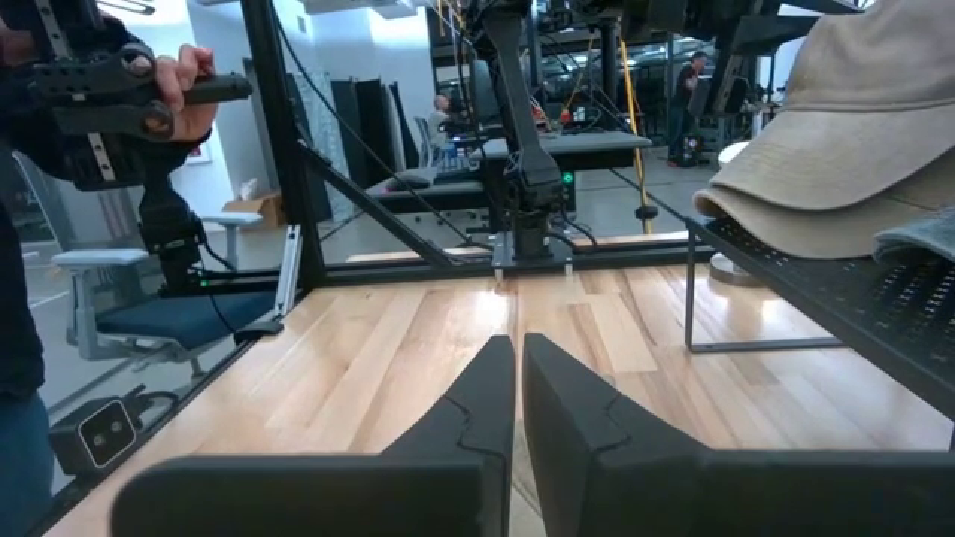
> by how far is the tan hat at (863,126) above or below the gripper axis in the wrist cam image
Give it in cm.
3.5 up
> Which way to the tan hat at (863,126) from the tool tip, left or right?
right
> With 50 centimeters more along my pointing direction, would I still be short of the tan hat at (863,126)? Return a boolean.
false
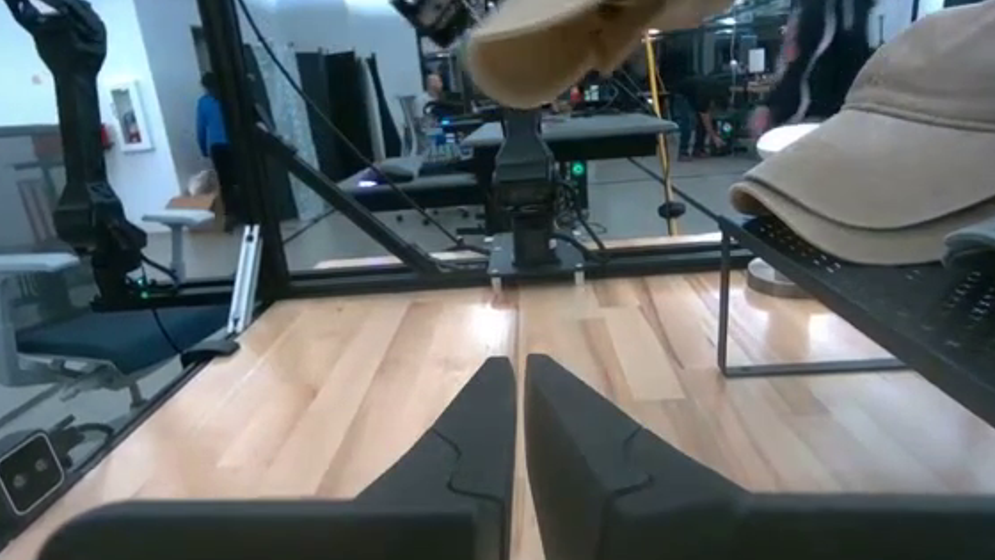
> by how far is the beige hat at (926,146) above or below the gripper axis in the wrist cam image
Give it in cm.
1.5 up
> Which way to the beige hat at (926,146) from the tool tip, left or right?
right
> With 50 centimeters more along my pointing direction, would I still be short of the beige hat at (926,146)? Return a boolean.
false
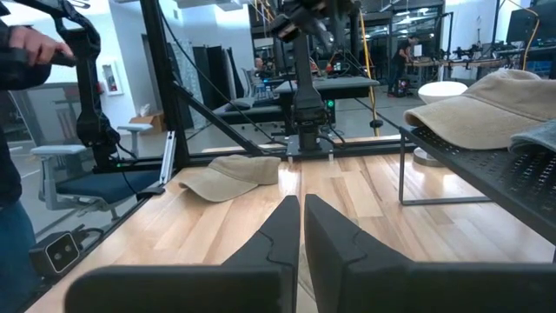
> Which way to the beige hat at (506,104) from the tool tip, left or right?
right
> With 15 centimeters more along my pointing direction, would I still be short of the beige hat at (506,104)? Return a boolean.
true
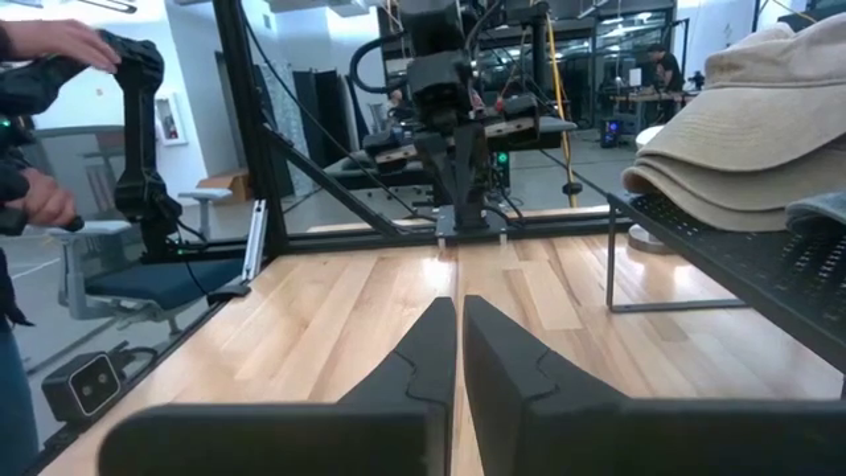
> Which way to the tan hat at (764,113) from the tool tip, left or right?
right
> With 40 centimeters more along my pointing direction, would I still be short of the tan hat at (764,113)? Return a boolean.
false
